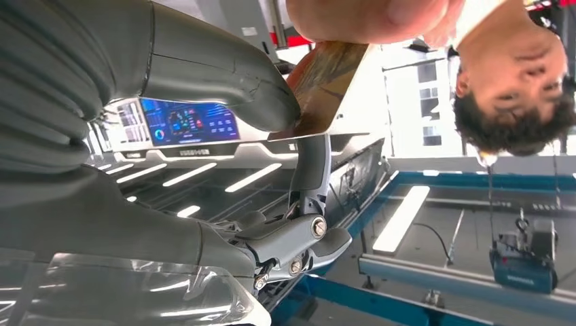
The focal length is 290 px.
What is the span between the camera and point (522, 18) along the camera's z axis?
57.7 centimetres

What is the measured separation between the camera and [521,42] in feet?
1.894

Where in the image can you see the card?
(323, 85)

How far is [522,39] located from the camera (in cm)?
57.6
